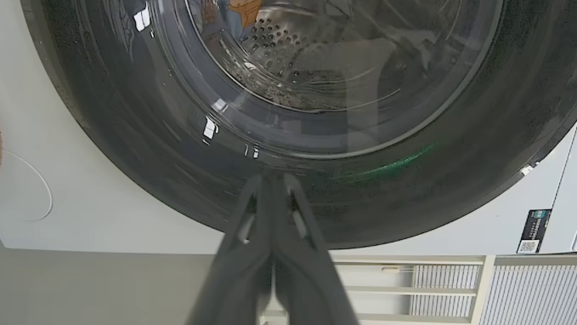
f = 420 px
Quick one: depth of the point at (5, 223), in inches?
20.2 inches
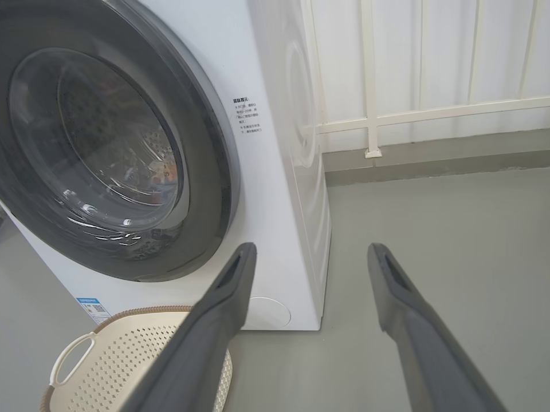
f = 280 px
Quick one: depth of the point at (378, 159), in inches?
45.0 inches
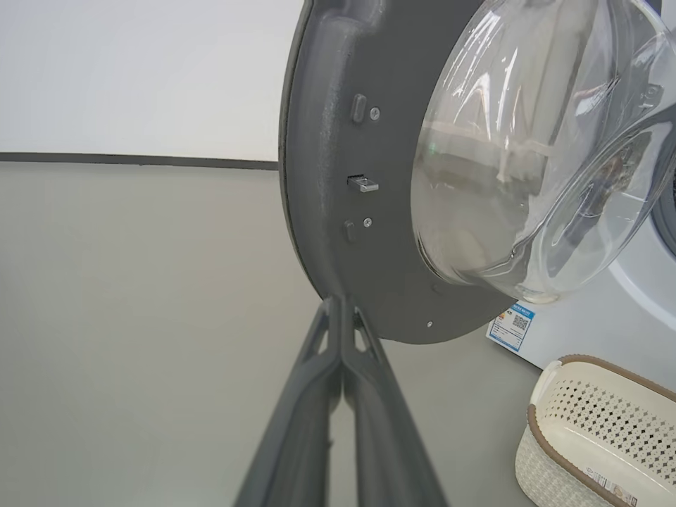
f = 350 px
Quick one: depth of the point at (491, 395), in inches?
24.5 inches
